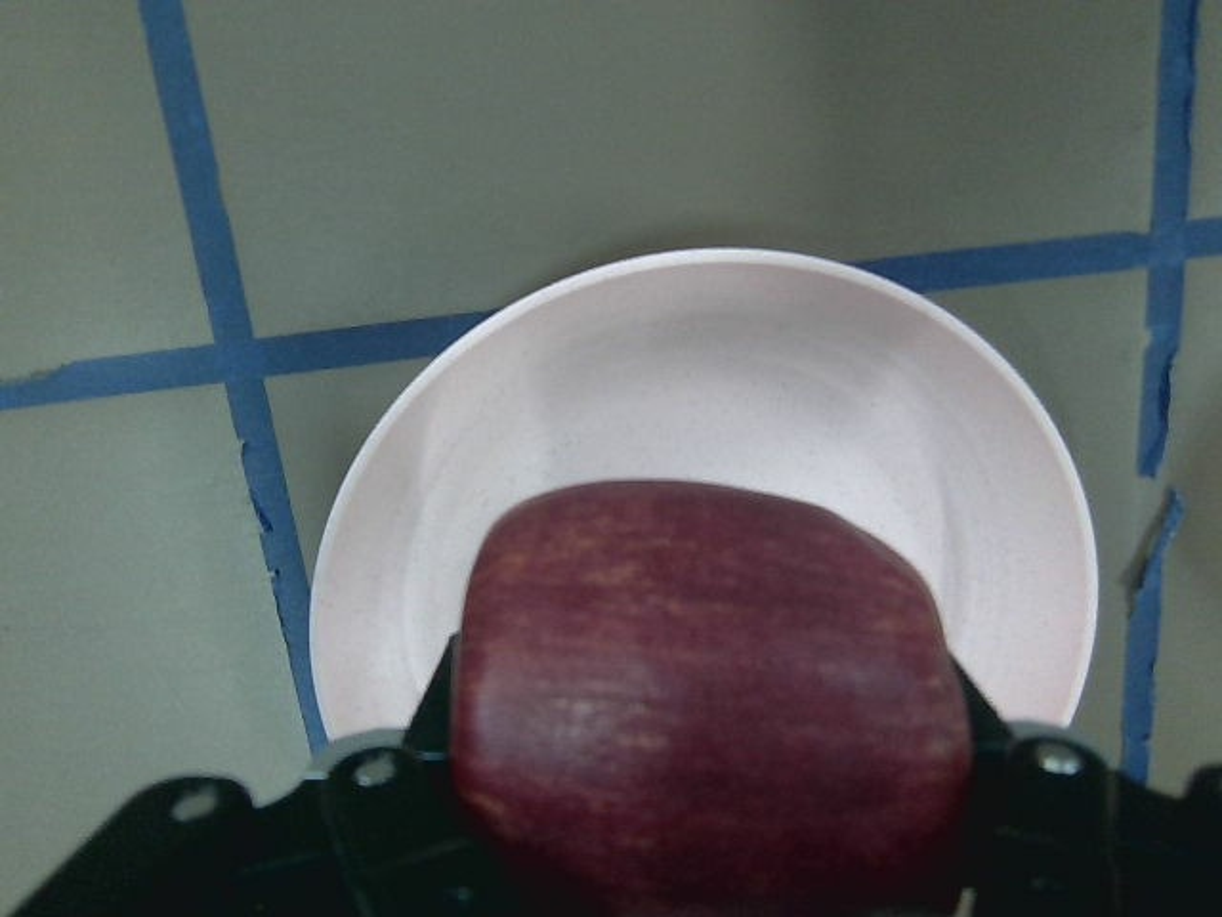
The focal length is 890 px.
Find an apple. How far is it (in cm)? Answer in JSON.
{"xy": [707, 686], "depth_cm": 10.8}
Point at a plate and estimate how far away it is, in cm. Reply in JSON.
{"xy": [762, 362], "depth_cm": 22.7}
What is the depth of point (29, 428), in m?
0.23
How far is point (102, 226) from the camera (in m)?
0.22
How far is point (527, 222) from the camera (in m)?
0.22
